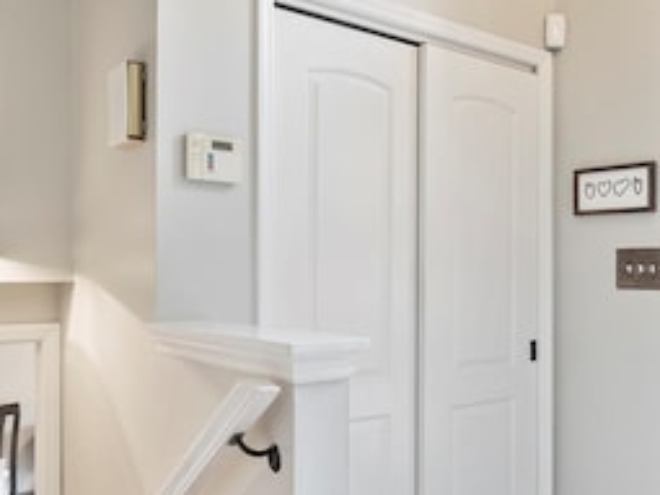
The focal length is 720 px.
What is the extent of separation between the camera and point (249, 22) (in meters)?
2.29

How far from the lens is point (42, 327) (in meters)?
2.68

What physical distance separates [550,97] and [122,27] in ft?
5.91

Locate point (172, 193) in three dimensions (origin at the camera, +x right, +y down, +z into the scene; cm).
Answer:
(-44, -15, 209)

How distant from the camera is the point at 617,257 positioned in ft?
9.35

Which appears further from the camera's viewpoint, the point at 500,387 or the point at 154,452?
the point at 500,387

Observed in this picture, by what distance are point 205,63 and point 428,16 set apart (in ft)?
3.28

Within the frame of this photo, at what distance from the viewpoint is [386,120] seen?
268 centimetres

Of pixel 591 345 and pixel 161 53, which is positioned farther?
pixel 591 345

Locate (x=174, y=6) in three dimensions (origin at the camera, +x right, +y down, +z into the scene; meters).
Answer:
(-0.44, -0.69, 2.12)

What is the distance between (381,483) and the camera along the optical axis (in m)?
2.63

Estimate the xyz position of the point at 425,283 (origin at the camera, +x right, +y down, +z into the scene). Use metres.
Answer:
(0.38, 0.14, 2.76)

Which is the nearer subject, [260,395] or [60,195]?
[260,395]

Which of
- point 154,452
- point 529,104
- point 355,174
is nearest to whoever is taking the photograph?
point 154,452

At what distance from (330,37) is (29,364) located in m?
3.85

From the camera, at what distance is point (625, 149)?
284cm

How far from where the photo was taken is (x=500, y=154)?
299 cm

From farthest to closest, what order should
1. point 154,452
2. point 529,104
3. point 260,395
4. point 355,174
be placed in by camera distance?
point 529,104 > point 355,174 > point 154,452 > point 260,395

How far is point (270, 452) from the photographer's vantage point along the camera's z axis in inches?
52.9

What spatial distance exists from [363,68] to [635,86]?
1112mm

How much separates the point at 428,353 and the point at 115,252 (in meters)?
1.22

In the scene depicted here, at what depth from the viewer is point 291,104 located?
2.42 m

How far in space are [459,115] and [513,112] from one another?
0.31m
